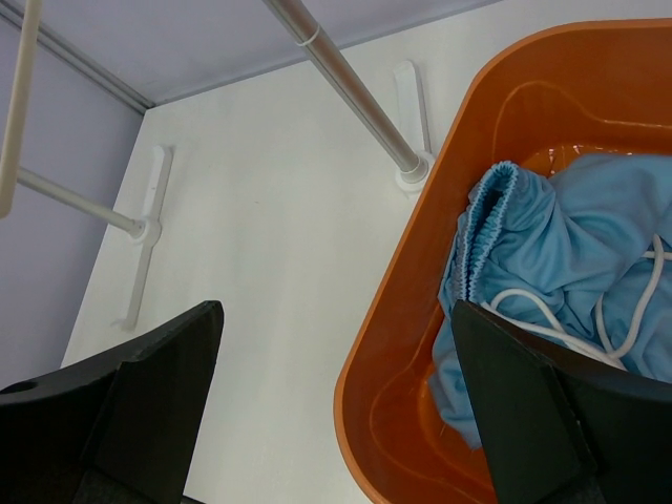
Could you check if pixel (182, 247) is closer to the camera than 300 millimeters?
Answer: No
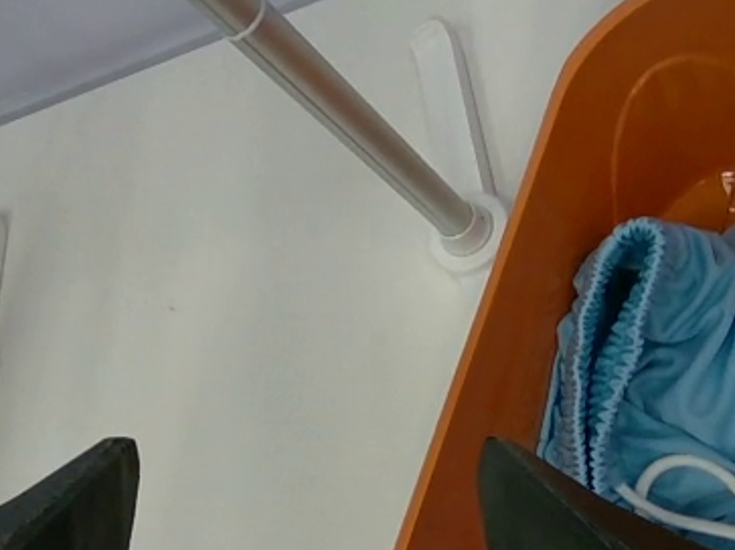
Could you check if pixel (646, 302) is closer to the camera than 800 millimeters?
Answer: Yes
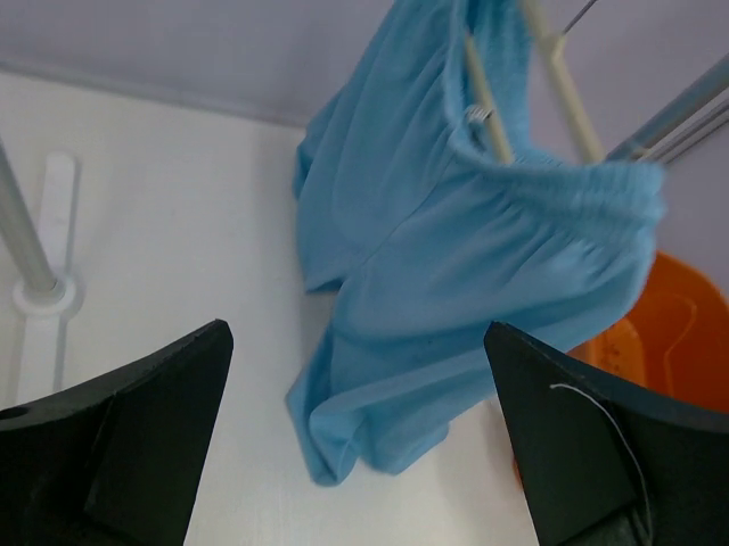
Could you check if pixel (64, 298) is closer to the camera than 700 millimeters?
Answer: Yes
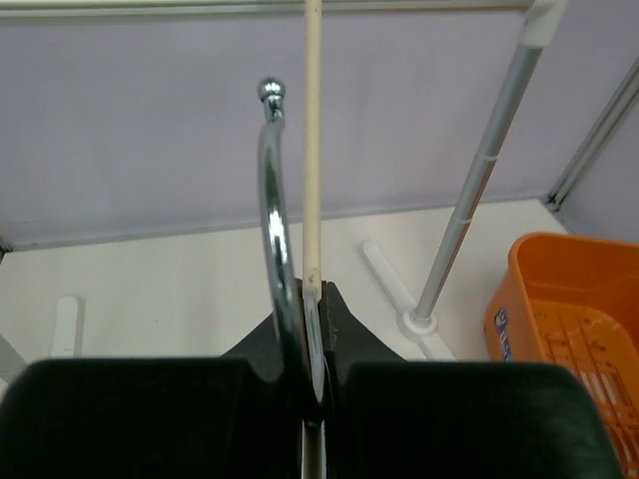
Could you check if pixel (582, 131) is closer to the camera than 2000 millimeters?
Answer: Yes
